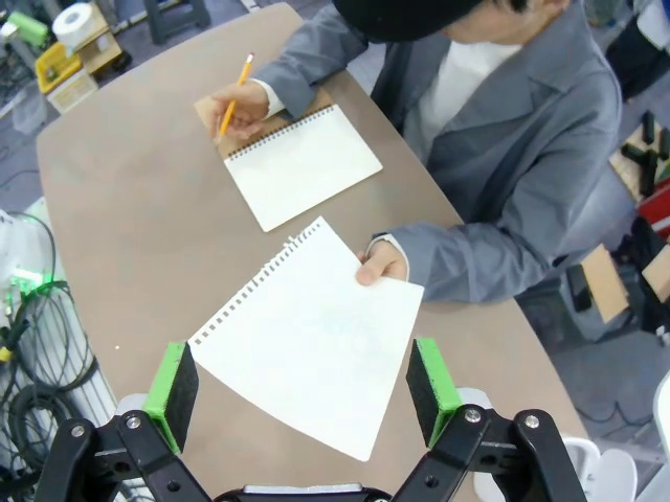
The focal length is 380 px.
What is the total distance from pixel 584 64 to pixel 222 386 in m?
0.63

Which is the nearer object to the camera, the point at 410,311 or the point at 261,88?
the point at 410,311

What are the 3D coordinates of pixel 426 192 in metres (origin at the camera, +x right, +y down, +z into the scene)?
(0.141, -0.102, 0.571)

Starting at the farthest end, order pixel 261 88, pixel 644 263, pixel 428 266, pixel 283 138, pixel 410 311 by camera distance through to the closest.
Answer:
pixel 644 263 → pixel 283 138 → pixel 261 88 → pixel 428 266 → pixel 410 311

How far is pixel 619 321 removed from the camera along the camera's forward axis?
3.922 feet

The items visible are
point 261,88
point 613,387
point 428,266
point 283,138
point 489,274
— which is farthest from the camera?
point 613,387

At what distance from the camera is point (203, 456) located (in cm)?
46.2

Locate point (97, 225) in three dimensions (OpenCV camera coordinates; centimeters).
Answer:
(-38.8, -5.5, 53.7)

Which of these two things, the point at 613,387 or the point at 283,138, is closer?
the point at 283,138

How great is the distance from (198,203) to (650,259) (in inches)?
56.74

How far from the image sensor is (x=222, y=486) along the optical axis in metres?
0.45

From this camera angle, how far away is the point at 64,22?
47.76 inches

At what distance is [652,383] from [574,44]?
1.89m

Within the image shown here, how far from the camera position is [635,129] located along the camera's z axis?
5.702 ft

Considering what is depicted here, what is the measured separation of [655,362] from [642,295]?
2.429ft

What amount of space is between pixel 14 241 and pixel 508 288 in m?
0.86

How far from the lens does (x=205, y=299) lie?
51.7 cm

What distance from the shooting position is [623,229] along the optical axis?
156.6 centimetres

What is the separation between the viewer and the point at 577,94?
0.36 m

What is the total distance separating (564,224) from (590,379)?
4.501ft

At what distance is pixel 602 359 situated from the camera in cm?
138.8

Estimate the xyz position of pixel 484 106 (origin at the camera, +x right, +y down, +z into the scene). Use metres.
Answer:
(0.206, -0.212, 0.471)

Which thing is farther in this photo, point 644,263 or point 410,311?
point 644,263
